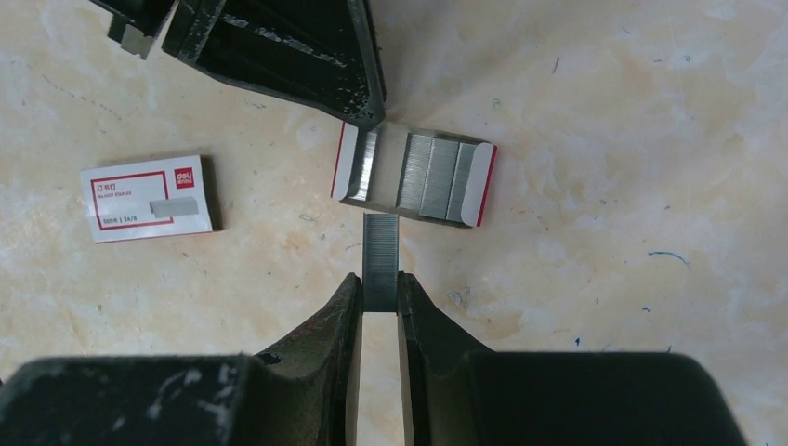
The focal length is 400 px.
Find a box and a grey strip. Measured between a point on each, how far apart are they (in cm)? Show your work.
Box: pixel (151, 197), depth ≈ 20.2 cm
Grey strip: pixel (381, 223), depth ≈ 14.6 cm
Offset in the image plane ≈ 11.9 cm
Depth offset = 20.2 - 14.6 = 5.6 cm
Distance = √(offset in the image plane² + depth offset²) = √(11.9² + 5.6²) = 13.2 cm
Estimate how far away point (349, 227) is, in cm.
20.4
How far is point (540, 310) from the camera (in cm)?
19.8
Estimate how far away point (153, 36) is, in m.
0.11
